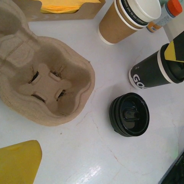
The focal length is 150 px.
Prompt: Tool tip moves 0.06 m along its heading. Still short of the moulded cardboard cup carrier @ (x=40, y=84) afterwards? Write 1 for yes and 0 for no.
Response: 1

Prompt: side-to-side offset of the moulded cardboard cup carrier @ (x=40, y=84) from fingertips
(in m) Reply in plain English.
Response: Probably 0.109 m to the left.

